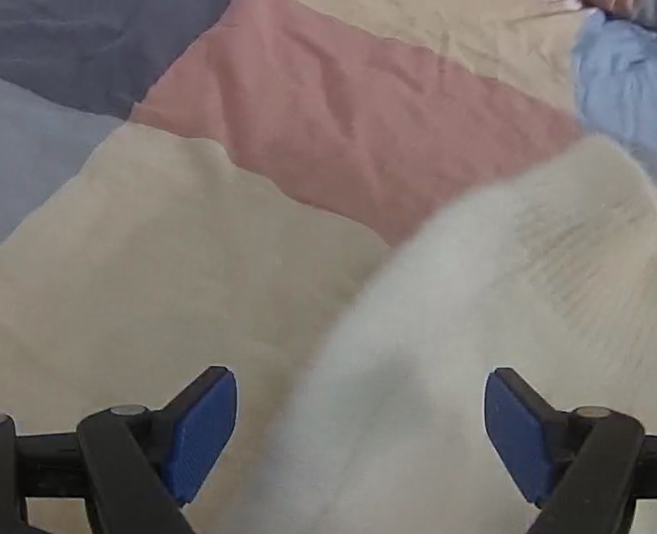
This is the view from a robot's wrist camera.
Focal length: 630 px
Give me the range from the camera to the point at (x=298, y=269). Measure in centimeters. 24.7
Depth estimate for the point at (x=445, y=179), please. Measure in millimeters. 311
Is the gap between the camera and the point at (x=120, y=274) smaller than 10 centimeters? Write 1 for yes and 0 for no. 0
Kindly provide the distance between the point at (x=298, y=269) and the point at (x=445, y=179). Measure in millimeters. 105
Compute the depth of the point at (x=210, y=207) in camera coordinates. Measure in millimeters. 260
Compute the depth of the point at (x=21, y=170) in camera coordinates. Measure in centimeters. 25.0
